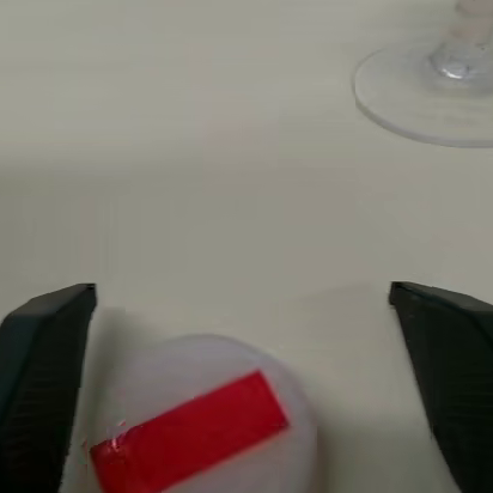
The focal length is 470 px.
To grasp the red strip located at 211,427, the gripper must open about 0.012 metres.
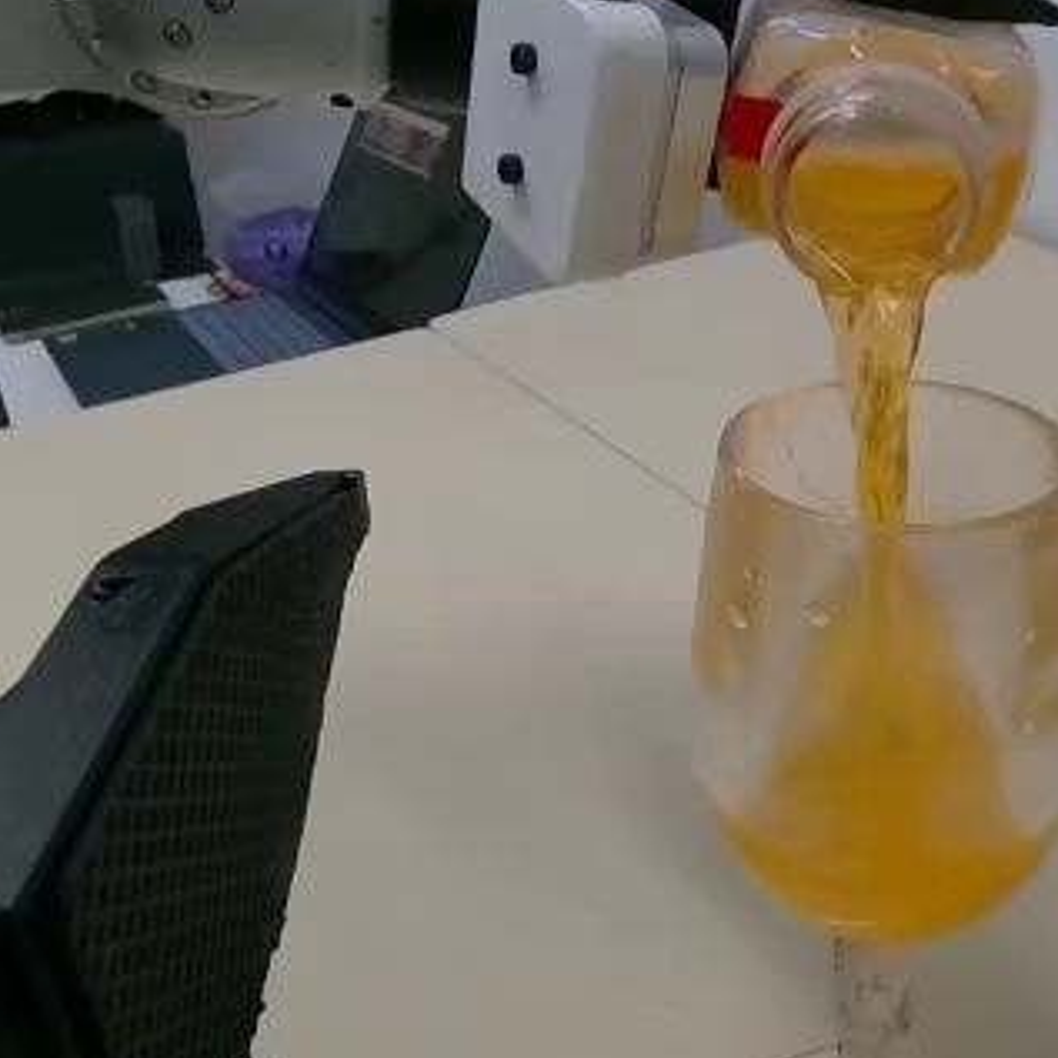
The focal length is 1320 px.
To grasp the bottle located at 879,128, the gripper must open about 0.053 metres.
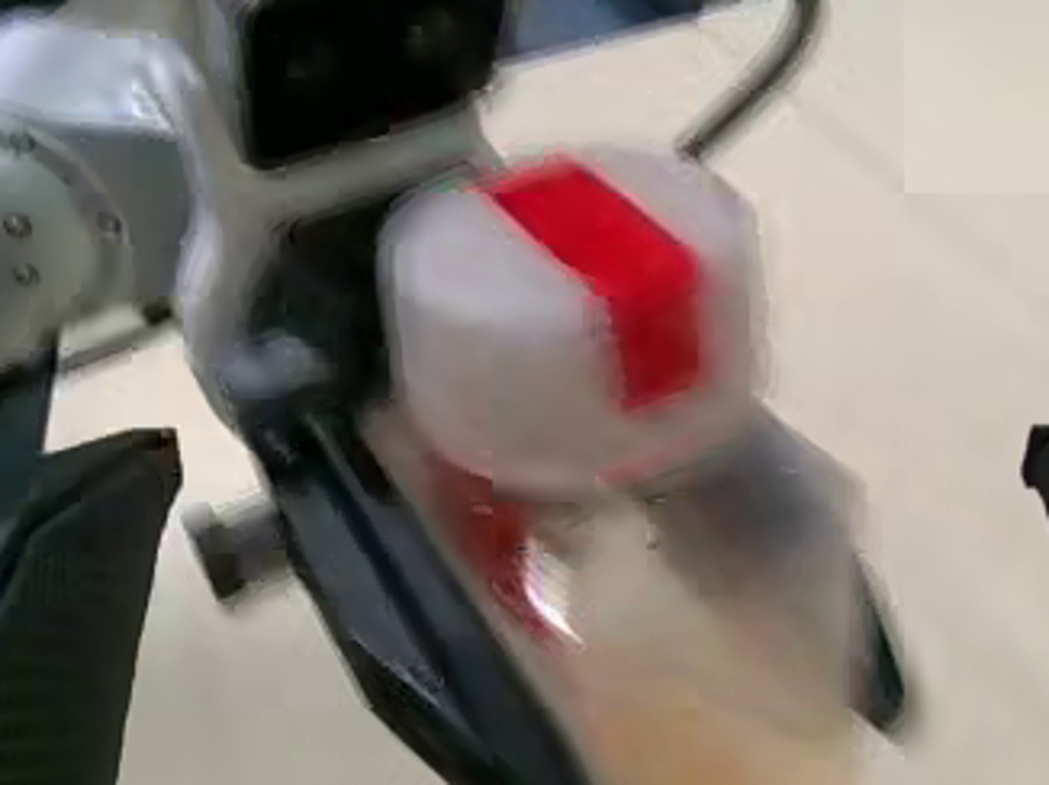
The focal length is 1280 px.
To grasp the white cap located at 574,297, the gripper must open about 0.039 metres.
